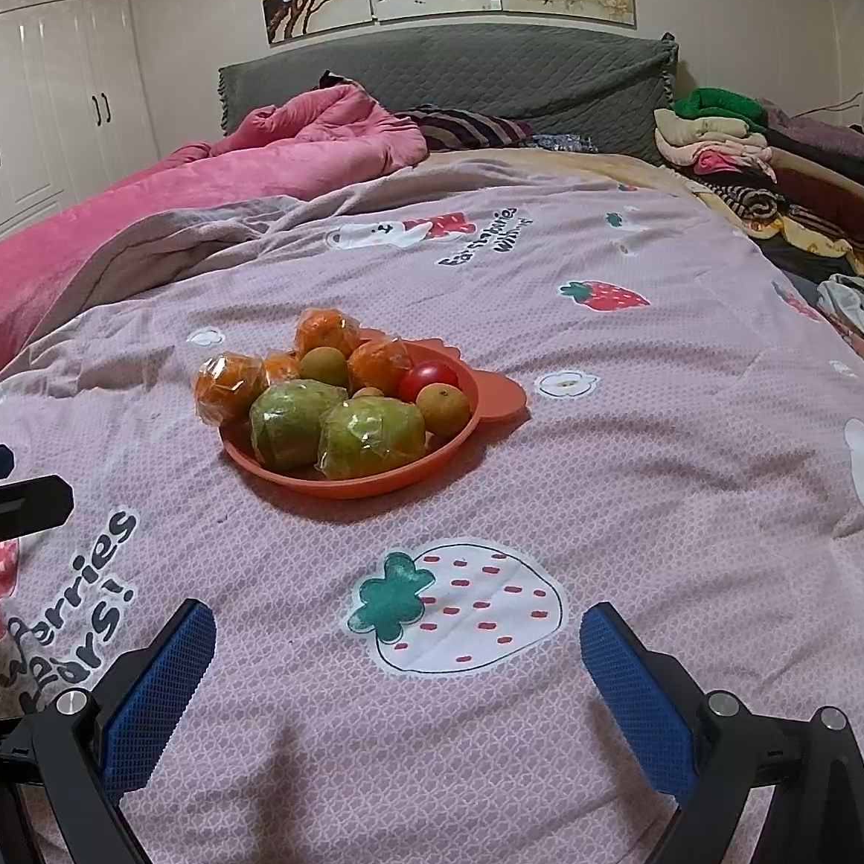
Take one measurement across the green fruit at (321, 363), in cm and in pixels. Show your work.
True span ≈ 2.6 cm
Opposite edges: (301, 359), (347, 369)
Apparent span = sqrt((347 - 301)^2 + (369 - 359)^2) = 47 px
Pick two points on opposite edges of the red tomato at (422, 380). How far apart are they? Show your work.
True span ≈ 3.2 cm
Opposite edges: (398, 388), (455, 370)
Apparent span = sqrt((455 - 398)^2 + (388 - 370)^2) = 60 px
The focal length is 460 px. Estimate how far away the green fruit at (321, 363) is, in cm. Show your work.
Depth = focal length * true span / apparent span = 460 * 2.6 / 47 = 25.4 cm
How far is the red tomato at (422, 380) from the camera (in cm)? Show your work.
Depth = focal length * true span / apparent span = 460 * 3.2 / 60 = 24.5 cm
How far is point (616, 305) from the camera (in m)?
0.307
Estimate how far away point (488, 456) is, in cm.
20.4
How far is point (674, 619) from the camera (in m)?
0.143
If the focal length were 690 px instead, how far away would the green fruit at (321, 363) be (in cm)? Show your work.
Depth = focal length * true span / apparent span = 690 * 2.6 / 47 = 38.2 cm
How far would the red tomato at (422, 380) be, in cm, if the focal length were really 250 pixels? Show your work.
Depth = focal length * true span / apparent span = 250 * 3.2 / 60 = 13.3 cm
